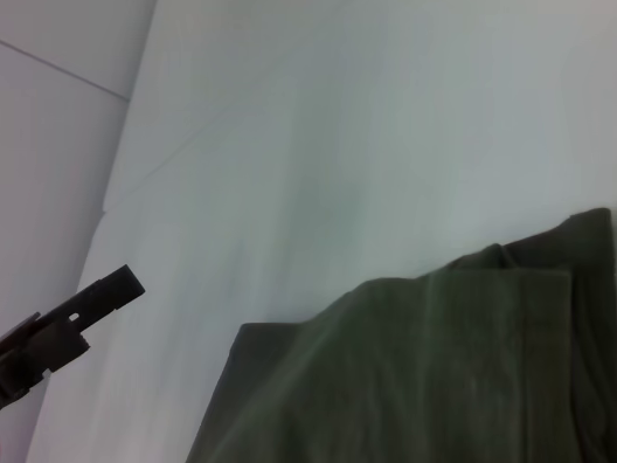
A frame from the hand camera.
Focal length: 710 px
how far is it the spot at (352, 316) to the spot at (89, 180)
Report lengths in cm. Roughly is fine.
81

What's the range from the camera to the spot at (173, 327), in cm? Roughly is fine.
58

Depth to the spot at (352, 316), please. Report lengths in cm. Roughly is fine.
26

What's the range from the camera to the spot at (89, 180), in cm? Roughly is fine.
100

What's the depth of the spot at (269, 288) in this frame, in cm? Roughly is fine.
46

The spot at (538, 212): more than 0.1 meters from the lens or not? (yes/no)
yes

